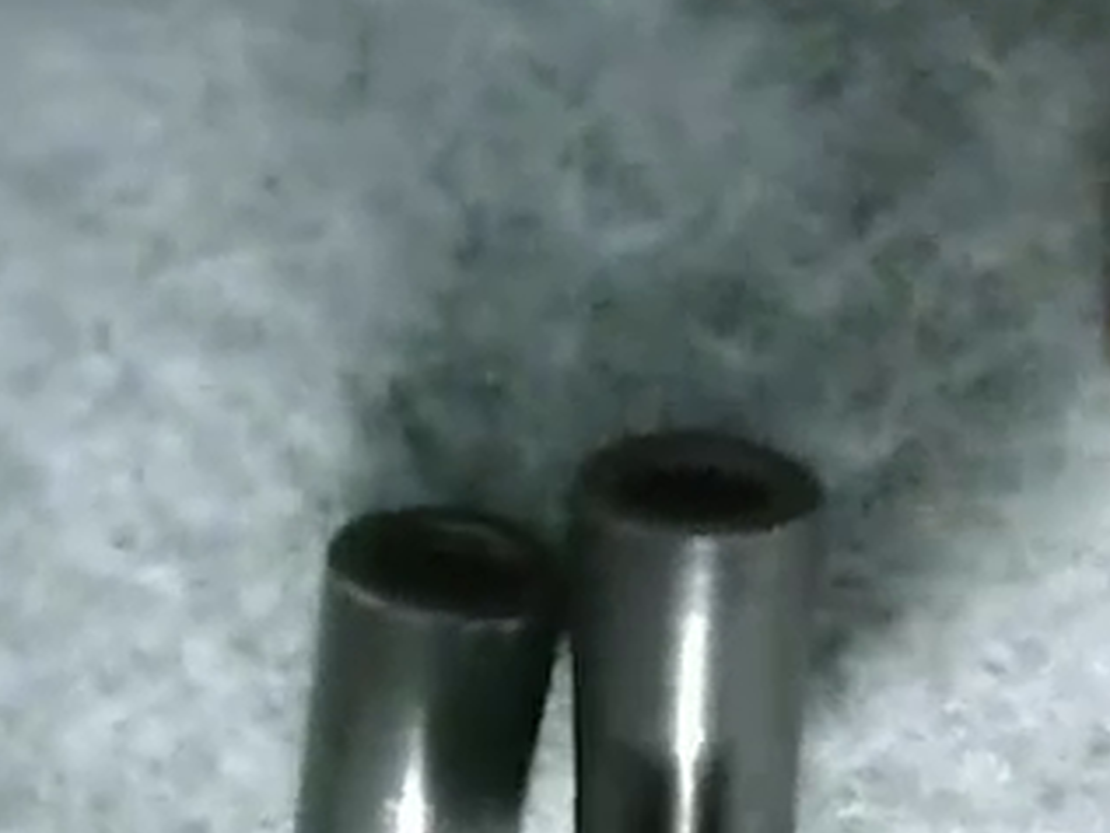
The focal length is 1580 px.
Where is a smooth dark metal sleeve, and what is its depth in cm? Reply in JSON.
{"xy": [439, 614], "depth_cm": 11.1}
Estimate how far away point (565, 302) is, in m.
0.114
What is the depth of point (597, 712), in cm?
11.5
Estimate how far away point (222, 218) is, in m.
0.113
